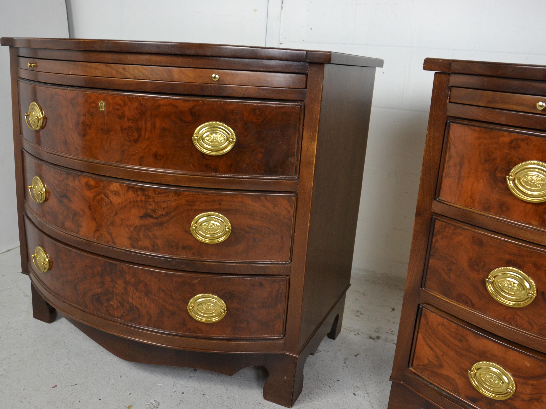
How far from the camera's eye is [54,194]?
143 cm

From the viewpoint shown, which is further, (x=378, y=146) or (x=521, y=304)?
(x=378, y=146)

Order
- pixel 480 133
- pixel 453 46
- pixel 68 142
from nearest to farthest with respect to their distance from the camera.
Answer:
1. pixel 480 133
2. pixel 68 142
3. pixel 453 46

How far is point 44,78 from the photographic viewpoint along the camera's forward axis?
4.43 feet

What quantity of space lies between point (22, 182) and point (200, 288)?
2.64ft

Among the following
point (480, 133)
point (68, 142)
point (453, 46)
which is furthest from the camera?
point (453, 46)

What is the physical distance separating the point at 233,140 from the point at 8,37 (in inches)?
33.2

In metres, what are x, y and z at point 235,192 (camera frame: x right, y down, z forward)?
(-0.10, -0.03, 1.23)

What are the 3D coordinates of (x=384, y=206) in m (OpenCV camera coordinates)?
(0.53, 0.01, 2.22)

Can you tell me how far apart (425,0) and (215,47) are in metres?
1.19

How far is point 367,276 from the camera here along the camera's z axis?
7.62 ft

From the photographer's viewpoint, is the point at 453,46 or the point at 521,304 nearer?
the point at 521,304

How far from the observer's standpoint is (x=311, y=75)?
3.71 ft

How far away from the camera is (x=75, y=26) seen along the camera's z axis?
2529mm

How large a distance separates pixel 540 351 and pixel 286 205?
26.6 inches

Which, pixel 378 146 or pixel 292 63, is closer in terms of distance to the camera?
pixel 292 63

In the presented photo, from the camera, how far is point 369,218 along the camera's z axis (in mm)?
2267

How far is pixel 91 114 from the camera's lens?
4.14ft

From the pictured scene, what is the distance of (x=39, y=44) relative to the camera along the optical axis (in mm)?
1319

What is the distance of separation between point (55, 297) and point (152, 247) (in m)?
0.48

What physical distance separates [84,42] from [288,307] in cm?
88

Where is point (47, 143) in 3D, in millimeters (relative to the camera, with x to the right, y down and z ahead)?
(-658, -179, 1399)

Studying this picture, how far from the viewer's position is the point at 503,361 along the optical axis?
1.08 m
